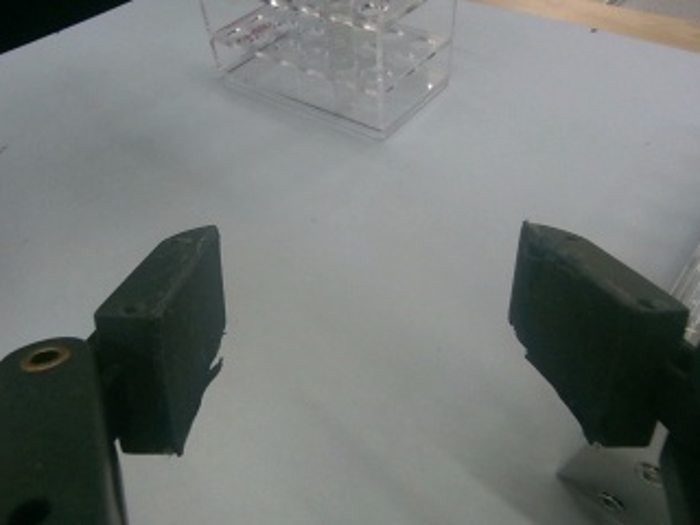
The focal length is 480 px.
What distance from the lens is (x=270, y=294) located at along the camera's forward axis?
226 mm

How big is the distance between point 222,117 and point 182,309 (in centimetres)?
27.9

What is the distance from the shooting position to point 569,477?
0.16 metres

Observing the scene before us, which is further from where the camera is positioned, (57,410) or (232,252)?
(232,252)

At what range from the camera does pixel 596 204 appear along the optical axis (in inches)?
9.87

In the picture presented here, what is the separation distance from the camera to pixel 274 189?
0.900 ft

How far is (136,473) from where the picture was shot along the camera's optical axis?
17.5 centimetres

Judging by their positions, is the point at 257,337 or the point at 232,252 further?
the point at 232,252

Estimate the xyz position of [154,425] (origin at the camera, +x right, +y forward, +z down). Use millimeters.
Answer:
(-30, 72, 25)

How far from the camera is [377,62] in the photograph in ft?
0.85

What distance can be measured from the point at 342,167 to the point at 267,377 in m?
0.14

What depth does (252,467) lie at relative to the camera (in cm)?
17.5

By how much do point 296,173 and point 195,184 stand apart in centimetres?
6.1

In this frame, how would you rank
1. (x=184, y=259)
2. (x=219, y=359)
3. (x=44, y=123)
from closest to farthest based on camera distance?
(x=184, y=259) < (x=219, y=359) < (x=44, y=123)

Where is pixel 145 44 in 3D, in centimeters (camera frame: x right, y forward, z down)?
(-17.9, 40.8, -19.1)

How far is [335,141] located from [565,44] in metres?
0.20

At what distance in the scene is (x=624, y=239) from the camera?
234mm
